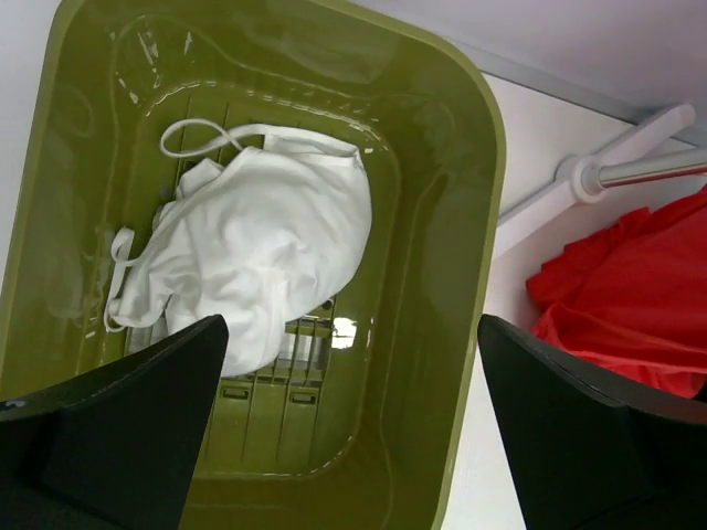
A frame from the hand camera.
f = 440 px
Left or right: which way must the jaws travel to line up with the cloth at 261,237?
left

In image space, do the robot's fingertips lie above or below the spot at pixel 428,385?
Above.

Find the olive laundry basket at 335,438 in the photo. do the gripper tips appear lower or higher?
Higher.

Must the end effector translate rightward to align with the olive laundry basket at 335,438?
Nope.

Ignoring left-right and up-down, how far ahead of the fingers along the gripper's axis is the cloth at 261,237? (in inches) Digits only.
6.3

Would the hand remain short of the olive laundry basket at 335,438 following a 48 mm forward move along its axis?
Yep.

